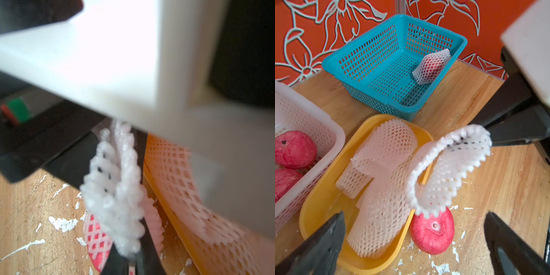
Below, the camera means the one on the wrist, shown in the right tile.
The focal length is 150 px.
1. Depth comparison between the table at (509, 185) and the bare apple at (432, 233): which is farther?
The table is the more distant one.
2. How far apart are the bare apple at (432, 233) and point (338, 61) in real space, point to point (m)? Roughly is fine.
Somewhere around 0.45m.
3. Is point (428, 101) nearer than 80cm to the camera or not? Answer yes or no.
Yes
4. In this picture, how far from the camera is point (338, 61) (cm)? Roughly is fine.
I'd estimate 42cm.
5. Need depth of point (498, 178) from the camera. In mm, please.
It's about 344mm away.
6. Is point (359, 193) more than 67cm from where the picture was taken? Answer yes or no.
No
